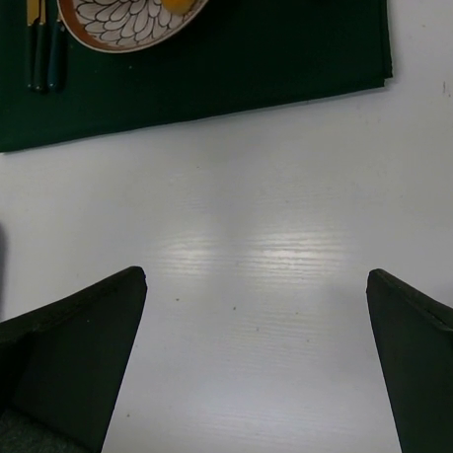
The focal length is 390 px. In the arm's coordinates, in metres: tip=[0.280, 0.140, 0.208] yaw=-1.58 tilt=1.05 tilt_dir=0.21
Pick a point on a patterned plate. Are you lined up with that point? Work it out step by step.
Patterned plate: at (108, 23)
Going straight down, the gripper lands at: (342, 280)
Error right in the image ≈ -0.241 m
Error up in the image ≈ 0.274 m
Image right, in the arm's axes = (cos(yaw), sin(yaw)) = (cos(-1.58), sin(-1.58)) = (-0.009, -1.000)
Image up, in the arm's axes = (-sin(yaw), cos(yaw)) = (1.000, -0.009)
Move = error right × image right + error up × image up = -0.241 × (-0.009, -1.000) + 0.274 × (1.000, -0.009) = (0.276, 0.239) m
Target = tip + move = (0.280, 0.140) + (0.276, 0.239) = (0.556, 0.379) m
Distance to move = √(0.276² + 0.239²) = 0.365 m
Lined up (within 0.02 m)? 0.365 ≥ 0.02, so no
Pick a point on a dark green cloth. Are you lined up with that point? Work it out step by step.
Dark green cloth: at (257, 50)
Going straight down, the gripper lands at: (342, 280)
Error right in the image ≈ -0.073 m
Error up in the image ≈ 0.215 m
Image right, in the arm's axes = (cos(yaw), sin(yaw)) = (cos(-1.58), sin(-1.58)) = (-0.009, -1.000)
Image up, in the arm's axes = (-sin(yaw), cos(yaw)) = (1.000, -0.009)
Move = error right × image right + error up × image up = -0.073 × (-0.009, -1.000) + 0.215 × (1.000, -0.009) = (0.216, 0.071) m
Target = tip + move = (0.280, 0.140) + (0.216, 0.071) = (0.496, 0.211) m
Distance to move = √(0.216² + 0.071²) = 0.227 m
Lined up (within 0.02 m)? 0.227 ≥ 0.02, so no
